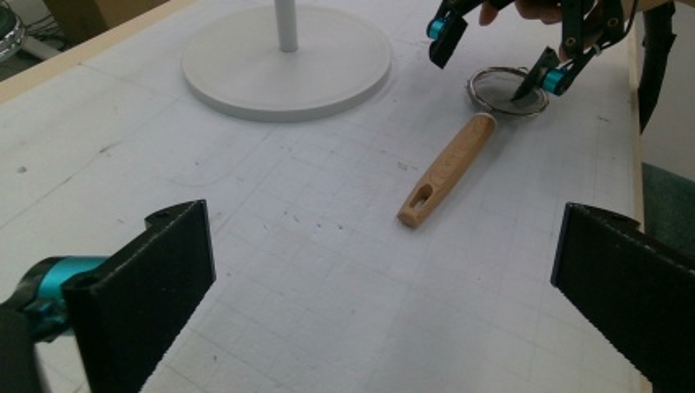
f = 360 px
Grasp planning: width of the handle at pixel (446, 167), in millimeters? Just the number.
22
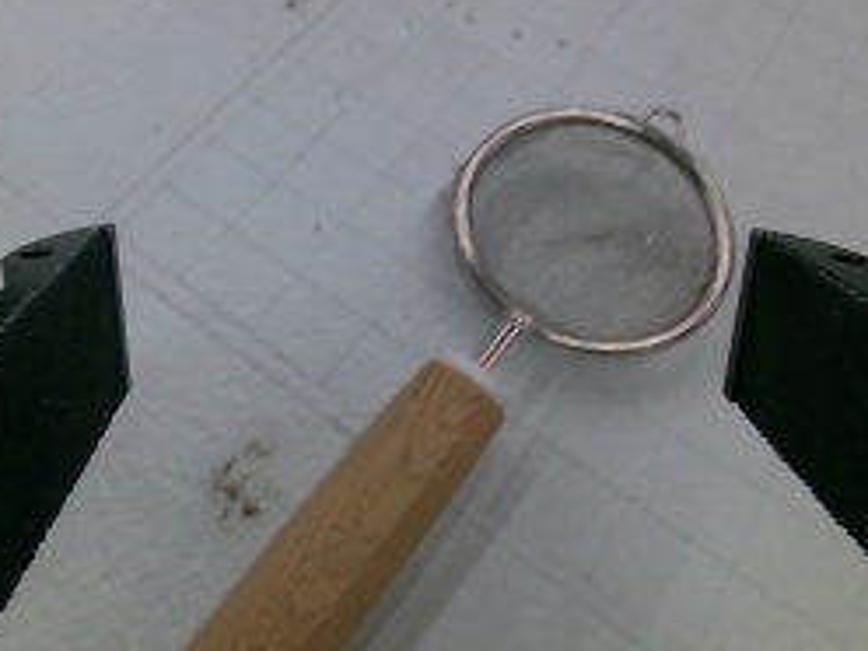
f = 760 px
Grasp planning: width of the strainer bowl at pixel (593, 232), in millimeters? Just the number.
75
